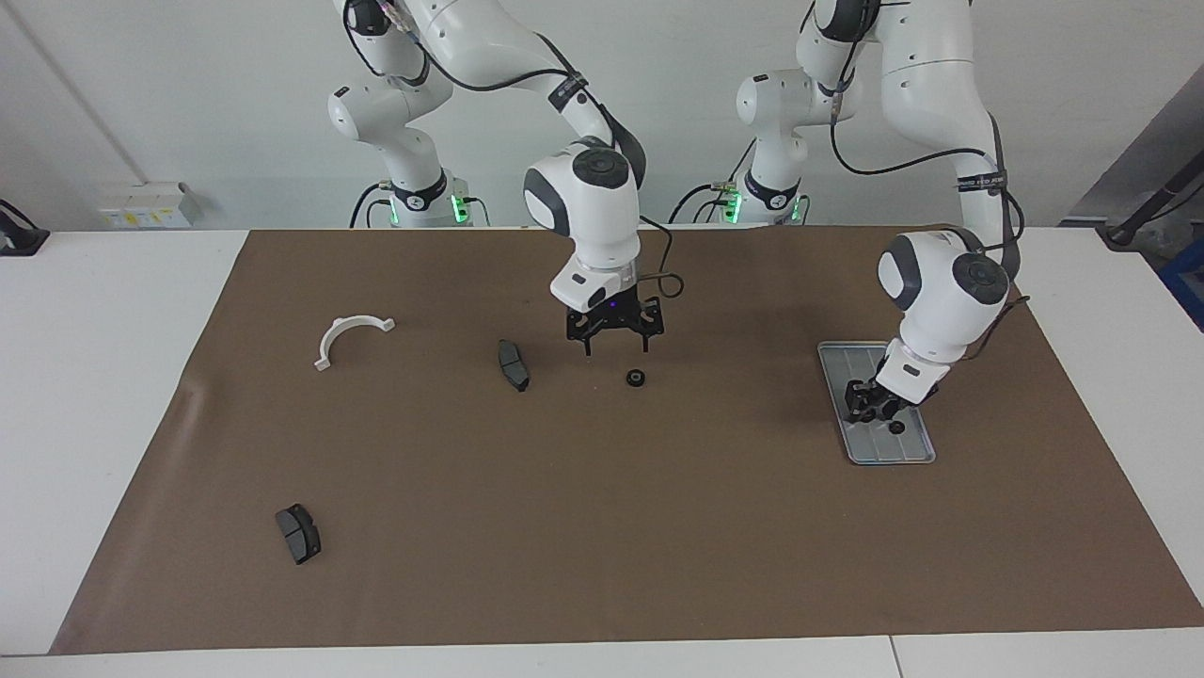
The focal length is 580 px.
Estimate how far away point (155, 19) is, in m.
1.447
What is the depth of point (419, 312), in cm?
110.5
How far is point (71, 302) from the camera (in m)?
1.100
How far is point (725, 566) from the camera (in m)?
0.841
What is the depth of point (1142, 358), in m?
1.079
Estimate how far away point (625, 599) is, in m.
0.810
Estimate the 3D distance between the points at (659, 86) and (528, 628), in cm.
144.9
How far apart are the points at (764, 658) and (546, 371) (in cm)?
55.1
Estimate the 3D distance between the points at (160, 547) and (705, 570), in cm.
79.4
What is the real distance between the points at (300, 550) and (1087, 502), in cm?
121.0
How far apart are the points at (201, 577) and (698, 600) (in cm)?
70.3
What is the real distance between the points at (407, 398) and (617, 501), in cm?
40.1
